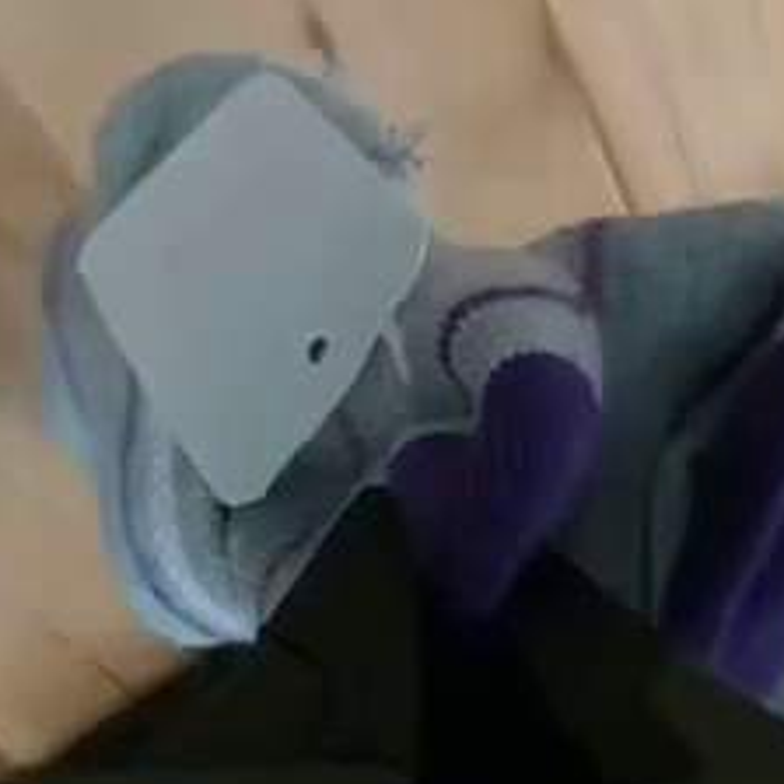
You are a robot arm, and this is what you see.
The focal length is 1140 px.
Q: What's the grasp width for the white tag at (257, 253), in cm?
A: I'd say 3.0 centimeters.
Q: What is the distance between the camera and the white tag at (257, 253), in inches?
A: Close to 4.1 inches.
